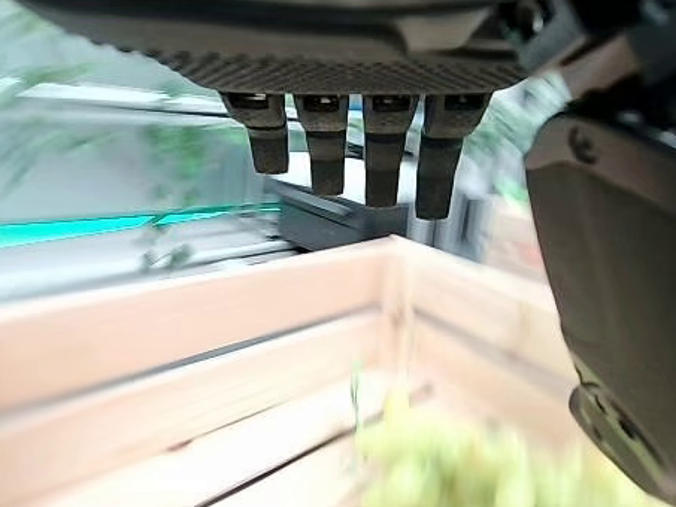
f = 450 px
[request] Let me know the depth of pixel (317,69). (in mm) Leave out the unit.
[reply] 69
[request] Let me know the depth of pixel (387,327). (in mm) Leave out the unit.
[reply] 433
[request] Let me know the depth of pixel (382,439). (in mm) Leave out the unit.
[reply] 283
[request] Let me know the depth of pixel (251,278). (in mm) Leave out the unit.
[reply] 348
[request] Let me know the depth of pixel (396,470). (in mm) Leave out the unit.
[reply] 264
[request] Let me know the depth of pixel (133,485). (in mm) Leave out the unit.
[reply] 291
